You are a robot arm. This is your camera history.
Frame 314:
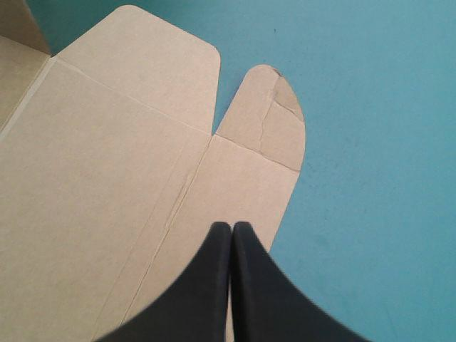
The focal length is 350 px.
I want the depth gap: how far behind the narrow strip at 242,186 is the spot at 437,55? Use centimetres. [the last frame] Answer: 5.8 cm.
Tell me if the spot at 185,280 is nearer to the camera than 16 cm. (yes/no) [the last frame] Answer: Yes.
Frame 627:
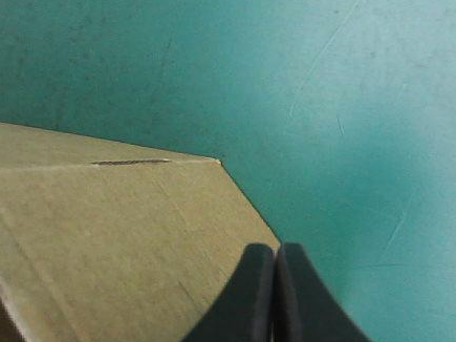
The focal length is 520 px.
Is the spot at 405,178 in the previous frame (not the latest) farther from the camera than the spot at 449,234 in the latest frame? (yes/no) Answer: Yes.
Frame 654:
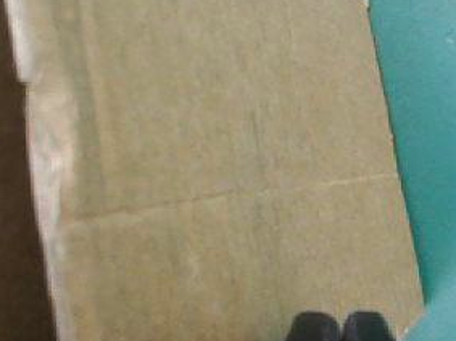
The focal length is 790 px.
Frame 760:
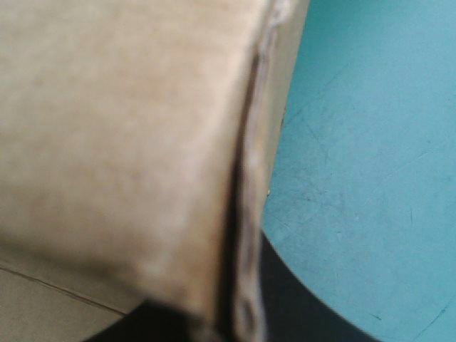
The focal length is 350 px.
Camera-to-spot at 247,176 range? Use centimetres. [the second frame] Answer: 26.8 cm.
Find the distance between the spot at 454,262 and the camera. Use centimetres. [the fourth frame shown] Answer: 20.5 cm.
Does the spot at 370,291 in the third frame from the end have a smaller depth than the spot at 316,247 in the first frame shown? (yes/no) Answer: Yes.
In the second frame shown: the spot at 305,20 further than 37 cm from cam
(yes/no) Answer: No.
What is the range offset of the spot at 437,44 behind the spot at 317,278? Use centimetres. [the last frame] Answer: 5.4 cm.
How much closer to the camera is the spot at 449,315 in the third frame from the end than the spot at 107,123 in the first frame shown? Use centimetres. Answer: 11.5 cm.
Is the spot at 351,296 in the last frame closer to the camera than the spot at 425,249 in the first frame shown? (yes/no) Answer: Yes.
